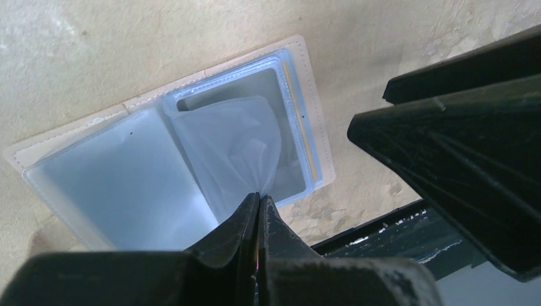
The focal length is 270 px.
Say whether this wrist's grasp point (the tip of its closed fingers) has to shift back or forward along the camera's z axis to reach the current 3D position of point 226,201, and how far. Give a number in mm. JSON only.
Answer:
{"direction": "forward", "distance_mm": 27}

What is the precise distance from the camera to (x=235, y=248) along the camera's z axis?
78 mm

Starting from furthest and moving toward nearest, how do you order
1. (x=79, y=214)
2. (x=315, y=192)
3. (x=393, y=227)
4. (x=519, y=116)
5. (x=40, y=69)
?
1. (x=393, y=227)
2. (x=315, y=192)
3. (x=79, y=214)
4. (x=40, y=69)
5. (x=519, y=116)

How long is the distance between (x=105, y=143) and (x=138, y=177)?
0.99 inches

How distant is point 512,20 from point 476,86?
5.28 inches

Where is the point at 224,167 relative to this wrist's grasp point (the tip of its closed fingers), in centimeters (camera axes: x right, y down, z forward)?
(-2.2, -1.7, 1.6)

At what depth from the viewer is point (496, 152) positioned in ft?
0.283

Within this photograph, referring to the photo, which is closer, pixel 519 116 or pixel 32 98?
pixel 519 116

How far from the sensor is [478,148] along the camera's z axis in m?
0.090

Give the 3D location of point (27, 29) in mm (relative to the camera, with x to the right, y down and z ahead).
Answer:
(-104, -53, 115)

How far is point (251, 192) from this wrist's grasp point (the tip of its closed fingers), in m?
0.010

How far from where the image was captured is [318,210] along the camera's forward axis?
0.215 metres

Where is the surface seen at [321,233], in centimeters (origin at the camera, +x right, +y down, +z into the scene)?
(3.9, 6.4, 22.7)

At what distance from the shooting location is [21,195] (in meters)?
0.140

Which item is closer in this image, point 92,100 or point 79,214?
point 92,100

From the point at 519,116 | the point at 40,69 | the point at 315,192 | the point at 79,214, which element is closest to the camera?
the point at 519,116

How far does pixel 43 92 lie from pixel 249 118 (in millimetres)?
98

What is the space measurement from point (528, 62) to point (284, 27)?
10.8cm

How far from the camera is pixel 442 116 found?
0.306 feet

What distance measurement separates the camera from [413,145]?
0.348 feet

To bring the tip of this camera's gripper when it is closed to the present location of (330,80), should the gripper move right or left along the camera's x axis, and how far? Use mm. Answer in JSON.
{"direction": "right", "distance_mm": 42}

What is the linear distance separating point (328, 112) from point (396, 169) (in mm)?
75

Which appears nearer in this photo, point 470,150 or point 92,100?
point 470,150

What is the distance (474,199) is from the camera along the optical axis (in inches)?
3.82

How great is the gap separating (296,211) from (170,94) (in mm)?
121

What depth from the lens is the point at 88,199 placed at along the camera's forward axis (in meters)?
0.151

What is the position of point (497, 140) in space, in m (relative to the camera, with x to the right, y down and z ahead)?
(0.070, -0.005, 0.085)
